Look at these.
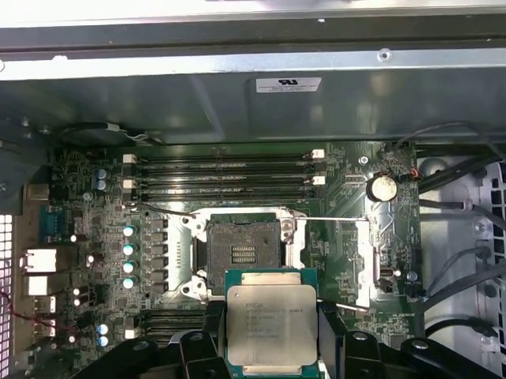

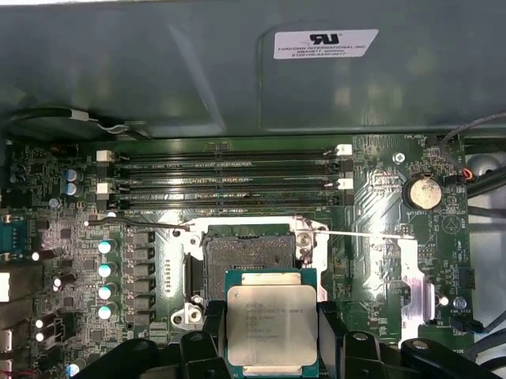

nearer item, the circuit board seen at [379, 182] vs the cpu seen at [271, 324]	The cpu
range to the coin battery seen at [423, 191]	19.8 centimetres
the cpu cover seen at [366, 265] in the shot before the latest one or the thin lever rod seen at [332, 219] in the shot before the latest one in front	The cpu cover
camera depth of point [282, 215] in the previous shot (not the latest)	25.3 centimetres
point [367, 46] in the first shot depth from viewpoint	11.0 centimetres
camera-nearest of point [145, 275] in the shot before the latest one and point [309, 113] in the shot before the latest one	Point [309, 113] in the shot before the latest one
